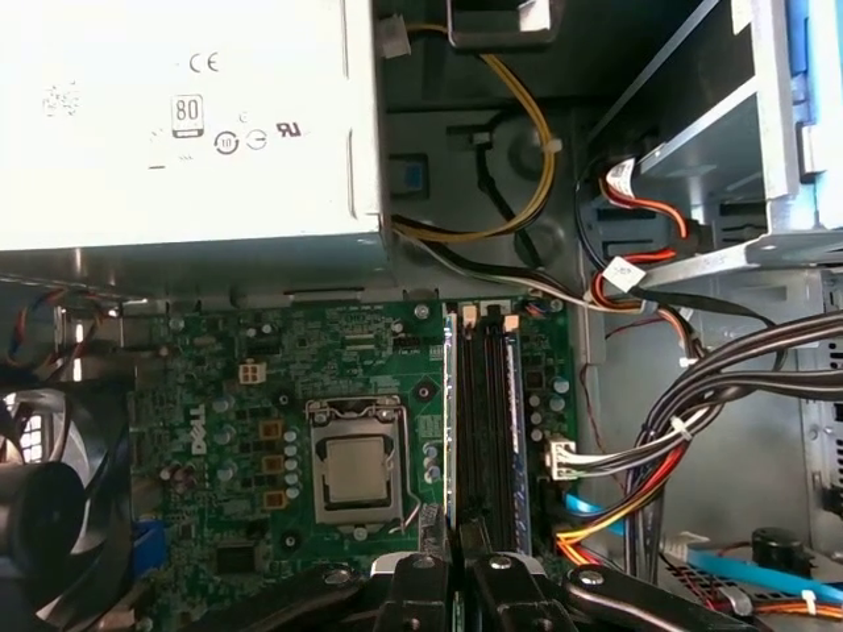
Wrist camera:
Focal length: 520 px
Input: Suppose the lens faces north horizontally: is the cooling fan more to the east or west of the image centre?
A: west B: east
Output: A
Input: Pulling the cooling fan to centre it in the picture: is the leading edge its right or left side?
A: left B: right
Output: B
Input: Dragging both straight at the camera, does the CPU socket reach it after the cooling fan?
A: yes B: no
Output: A
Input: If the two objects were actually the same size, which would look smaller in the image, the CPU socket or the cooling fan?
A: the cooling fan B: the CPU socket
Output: B
